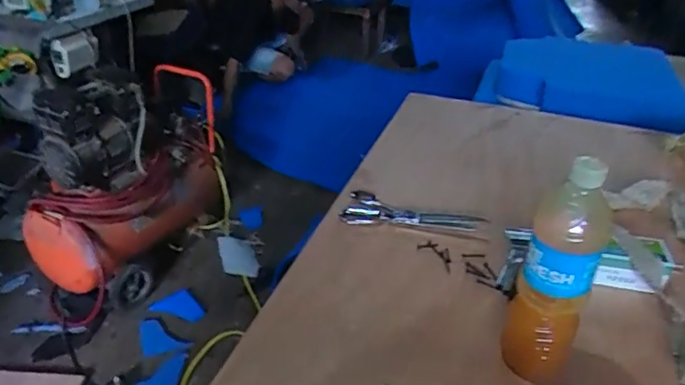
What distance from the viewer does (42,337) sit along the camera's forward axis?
4.939ft

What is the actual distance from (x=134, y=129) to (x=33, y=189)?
80.9cm

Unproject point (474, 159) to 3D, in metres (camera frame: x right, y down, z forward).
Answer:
(0.238, -0.059, 0.965)

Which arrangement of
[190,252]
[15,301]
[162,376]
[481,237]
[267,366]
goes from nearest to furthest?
1. [267,366]
2. [481,237]
3. [162,376]
4. [15,301]
5. [190,252]

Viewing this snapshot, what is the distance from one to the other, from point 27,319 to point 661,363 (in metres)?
1.575

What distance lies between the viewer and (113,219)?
152.1cm

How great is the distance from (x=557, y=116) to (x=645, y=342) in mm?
623

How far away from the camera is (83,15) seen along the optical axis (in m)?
1.602

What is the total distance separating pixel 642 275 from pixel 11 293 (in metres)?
1.651

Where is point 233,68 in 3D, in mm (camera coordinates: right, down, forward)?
(-536, -608, 2628)

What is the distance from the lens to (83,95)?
1529 millimetres

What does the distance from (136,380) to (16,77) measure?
3.108 ft

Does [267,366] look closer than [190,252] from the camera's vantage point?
Yes

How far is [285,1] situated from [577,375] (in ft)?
7.914

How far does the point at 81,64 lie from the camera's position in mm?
1665

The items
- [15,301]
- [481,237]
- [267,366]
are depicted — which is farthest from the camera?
[15,301]

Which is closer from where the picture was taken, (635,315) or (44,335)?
(635,315)

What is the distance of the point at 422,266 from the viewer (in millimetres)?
806

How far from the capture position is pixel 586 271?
546mm

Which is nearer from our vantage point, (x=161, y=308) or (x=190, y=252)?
(x=161, y=308)

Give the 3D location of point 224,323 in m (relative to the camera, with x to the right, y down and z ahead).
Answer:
(-0.341, 0.380, 1.557)

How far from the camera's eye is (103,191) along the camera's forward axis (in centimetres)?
151.4

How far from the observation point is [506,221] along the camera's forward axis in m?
0.830
